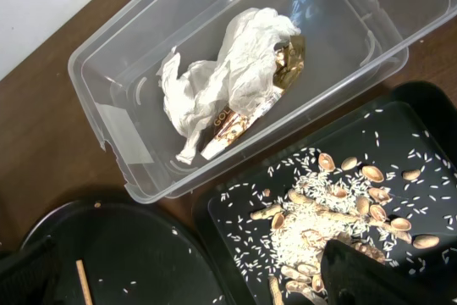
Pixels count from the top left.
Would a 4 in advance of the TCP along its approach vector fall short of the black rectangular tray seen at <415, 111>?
Yep.

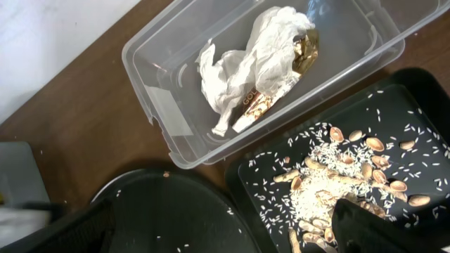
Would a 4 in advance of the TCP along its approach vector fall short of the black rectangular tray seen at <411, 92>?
Yep.

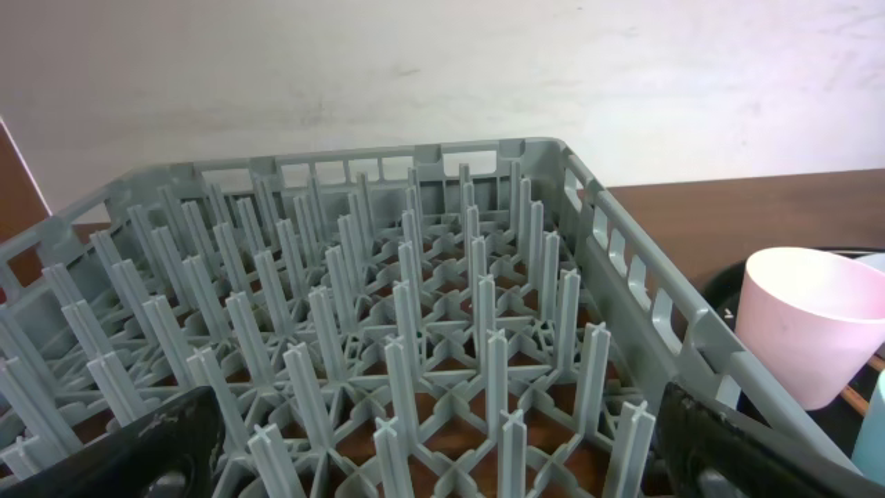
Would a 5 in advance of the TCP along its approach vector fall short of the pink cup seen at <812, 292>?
Yep.

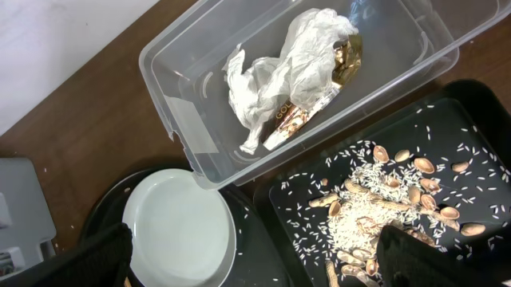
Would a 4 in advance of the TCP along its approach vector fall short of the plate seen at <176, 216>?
Yep.

